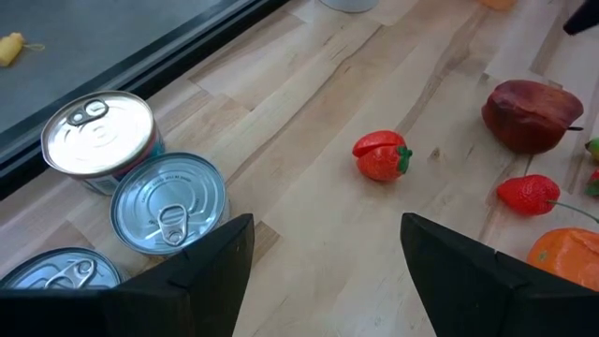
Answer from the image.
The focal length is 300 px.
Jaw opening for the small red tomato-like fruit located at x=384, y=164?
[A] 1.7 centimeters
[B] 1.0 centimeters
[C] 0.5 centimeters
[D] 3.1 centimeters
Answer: [D]
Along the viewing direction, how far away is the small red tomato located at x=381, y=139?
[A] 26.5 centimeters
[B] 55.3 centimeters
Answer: [A]
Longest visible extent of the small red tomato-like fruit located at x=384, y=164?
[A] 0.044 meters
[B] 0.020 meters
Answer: [A]
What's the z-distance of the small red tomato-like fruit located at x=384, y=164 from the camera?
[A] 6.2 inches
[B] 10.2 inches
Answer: [B]
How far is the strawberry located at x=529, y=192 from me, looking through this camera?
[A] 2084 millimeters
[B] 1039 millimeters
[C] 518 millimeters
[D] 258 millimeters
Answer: [D]
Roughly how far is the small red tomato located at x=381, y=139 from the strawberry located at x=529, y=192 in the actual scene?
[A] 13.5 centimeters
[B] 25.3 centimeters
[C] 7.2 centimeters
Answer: [A]
